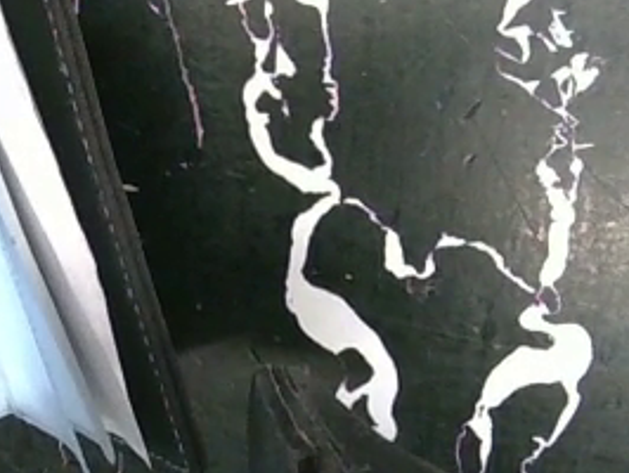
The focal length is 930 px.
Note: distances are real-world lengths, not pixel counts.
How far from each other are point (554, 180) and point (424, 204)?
1.01 inches

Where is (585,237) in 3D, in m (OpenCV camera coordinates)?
(0.054, 0.001, 0.200)

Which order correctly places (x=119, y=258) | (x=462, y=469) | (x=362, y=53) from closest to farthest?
1. (x=119, y=258)
2. (x=362, y=53)
3. (x=462, y=469)

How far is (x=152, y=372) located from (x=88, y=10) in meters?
0.084

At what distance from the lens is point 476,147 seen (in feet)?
0.647

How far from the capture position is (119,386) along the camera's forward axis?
0.514 feet

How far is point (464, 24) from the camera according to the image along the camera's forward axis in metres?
0.191

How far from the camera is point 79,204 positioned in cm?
15.1

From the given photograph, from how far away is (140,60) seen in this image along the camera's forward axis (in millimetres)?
198

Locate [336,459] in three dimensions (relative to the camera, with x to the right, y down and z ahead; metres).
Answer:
(0.002, 0.024, 0.101)

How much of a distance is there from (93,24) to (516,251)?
0.331 feet

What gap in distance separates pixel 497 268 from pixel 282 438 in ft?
0.318

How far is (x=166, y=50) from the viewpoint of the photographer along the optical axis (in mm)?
197

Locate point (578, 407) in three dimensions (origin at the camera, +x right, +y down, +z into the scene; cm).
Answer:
(5.6, 3.7, 21.0)

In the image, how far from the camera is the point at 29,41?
0.145 metres

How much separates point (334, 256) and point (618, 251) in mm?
57

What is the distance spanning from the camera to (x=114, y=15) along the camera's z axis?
196 millimetres

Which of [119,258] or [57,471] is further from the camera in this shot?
[57,471]

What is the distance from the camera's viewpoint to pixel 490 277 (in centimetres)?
20.4

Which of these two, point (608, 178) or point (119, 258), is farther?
point (608, 178)

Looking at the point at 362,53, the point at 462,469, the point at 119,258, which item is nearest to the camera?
the point at 119,258

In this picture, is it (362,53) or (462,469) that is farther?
(462,469)

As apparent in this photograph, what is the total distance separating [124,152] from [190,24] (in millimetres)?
31
